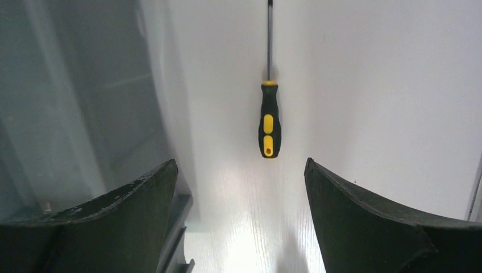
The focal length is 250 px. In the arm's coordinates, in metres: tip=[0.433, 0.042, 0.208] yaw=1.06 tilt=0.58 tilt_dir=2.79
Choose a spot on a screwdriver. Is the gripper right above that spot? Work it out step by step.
Screwdriver: pixel (270, 126)
Spot straight below the gripper: (255, 104)
Gap right in the picture ≈ 0.019 m
Gap up in the picture ≈ -0.024 m
Picture right, in the arm's axes = (cos(yaw), sin(yaw)) = (cos(1.06), sin(1.06)) = (0.489, 0.872)
Picture up, in the arm's axes = (-sin(yaw), cos(yaw)) = (-0.872, 0.489)
Move = gap right · picture right + gap up · picture up = 0.019 · (0.489, 0.872) + (-0.024) · (-0.872, 0.489) = (0.030, 0.005) m
Goal = tip + move = (0.433, 0.042) + (0.030, 0.005) = (0.463, 0.047) m
Distance to move = √(0.030² + 0.005²) = 0.030 m
Lined up (within 0.02 m)? 0.030 ≥ 0.02, so no
